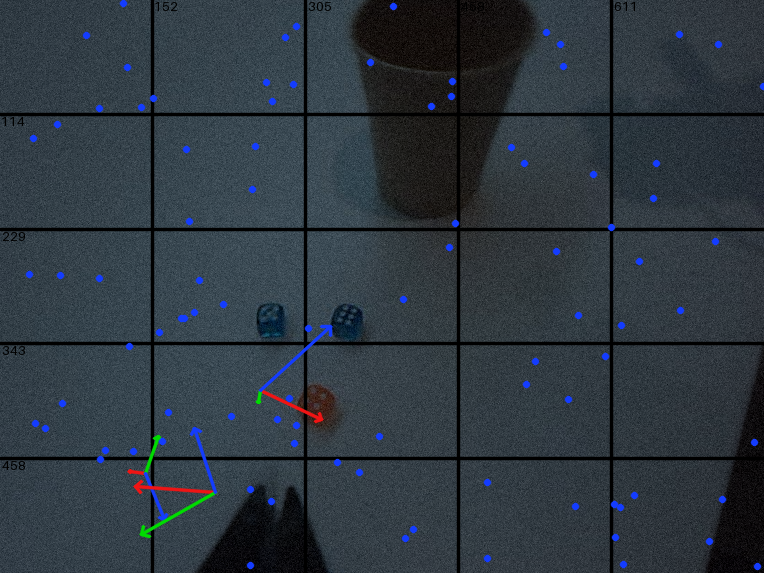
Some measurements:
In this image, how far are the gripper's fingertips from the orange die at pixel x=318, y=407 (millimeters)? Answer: Approximately 154 mm
